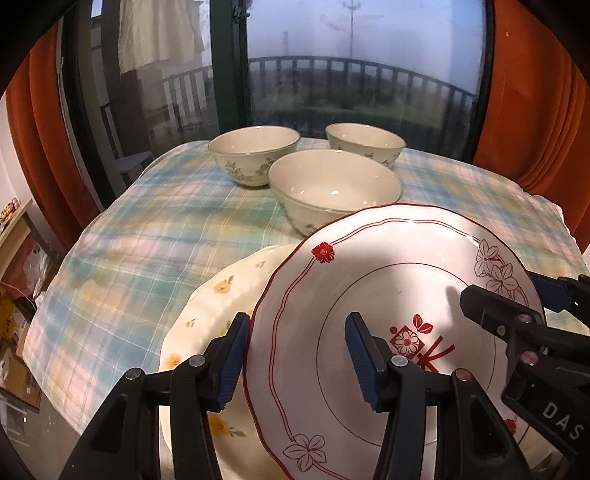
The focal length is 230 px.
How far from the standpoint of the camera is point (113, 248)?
0.753 feet

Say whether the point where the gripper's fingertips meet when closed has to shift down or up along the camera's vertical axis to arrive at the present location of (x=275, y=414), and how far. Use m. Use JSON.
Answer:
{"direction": "down", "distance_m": 0.038}

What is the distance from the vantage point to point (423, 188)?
329 millimetres

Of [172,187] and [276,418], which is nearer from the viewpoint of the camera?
[276,418]

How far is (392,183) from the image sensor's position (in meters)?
0.199

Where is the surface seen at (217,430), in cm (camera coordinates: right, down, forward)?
(-4.5, 9.6, 9.4)

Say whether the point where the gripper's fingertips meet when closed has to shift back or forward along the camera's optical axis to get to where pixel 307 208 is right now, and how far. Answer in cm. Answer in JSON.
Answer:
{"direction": "forward", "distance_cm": 3.1}

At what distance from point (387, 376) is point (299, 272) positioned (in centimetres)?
7.4

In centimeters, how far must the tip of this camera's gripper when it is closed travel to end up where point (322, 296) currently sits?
1.9

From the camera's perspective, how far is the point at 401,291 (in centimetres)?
13.3

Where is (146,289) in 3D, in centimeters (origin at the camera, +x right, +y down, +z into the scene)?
(-15.4, 3.2, 19.2)

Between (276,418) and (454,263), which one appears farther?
(454,263)

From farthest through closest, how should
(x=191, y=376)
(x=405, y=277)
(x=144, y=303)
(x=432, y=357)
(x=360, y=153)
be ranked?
(x=360, y=153), (x=144, y=303), (x=405, y=277), (x=432, y=357), (x=191, y=376)

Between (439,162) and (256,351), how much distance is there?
51.7cm

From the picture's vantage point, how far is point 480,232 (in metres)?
0.116

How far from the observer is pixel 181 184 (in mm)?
325

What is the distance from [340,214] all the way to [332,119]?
561 millimetres

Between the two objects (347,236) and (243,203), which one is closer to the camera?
(347,236)

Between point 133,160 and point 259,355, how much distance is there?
5.406 feet

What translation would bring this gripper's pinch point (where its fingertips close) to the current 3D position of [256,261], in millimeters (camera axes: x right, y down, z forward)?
(-30, -32, 34)

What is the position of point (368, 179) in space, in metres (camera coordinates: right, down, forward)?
(0.076, -0.085, 0.226)

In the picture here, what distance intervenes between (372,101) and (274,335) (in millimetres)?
662

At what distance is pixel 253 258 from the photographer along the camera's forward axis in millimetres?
168

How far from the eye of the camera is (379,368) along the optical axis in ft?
0.243

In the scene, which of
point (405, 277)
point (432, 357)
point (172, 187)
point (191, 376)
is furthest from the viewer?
point (172, 187)

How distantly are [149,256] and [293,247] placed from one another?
0.174 metres

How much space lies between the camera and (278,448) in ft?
0.245
